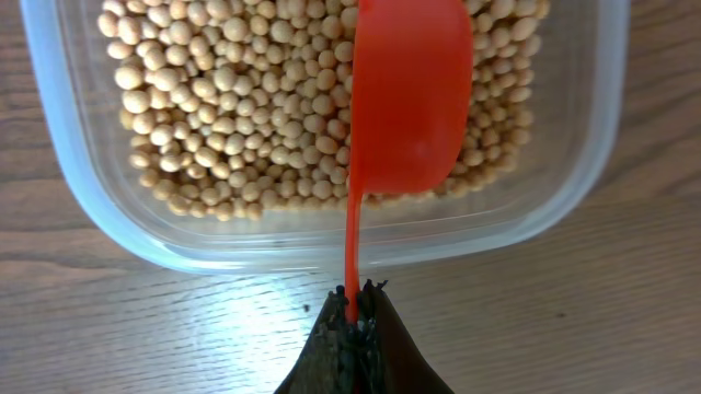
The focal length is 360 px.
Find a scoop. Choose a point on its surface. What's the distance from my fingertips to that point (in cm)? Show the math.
Where the fingertips would meet: at (346, 325), depth ~ 9.5 cm
Scoop: at (412, 56), depth ~ 8.9 cm
Ahead = object depth - fingertip depth = 8.9 - 9.5 = -0.6 cm
Right of the fingertips ~ 1.7 cm
Down from the fingertips ~ -7.0 cm
Straight-line distance = sqrt(ahead**2 + right**2 + down**2) = sqrt((-0.6)**2 + 1.7**2 + (-7.0)**2) = 7.2 cm
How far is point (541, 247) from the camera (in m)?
0.198
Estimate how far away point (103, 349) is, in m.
0.187
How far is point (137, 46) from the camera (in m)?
0.107
